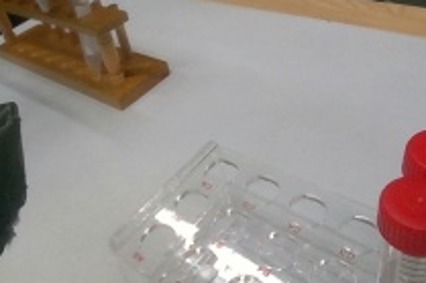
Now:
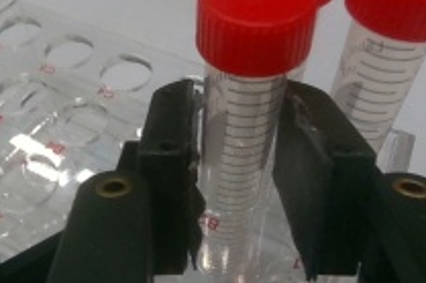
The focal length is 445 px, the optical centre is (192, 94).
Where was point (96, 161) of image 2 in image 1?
out of view
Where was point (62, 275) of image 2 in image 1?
on the gripper
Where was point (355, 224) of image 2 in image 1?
out of view
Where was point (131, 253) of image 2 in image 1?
on the gripper
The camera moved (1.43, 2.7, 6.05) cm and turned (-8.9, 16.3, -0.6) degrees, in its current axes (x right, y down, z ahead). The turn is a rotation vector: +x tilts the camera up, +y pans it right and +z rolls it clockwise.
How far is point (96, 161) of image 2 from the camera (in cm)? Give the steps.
In image 1: out of view, so can't triangulate
Estimated depth: about 12.1 cm
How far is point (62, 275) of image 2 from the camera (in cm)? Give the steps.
In image 1: it moves with the camera, so can't triangulate
Estimated depth: about 5.3 cm
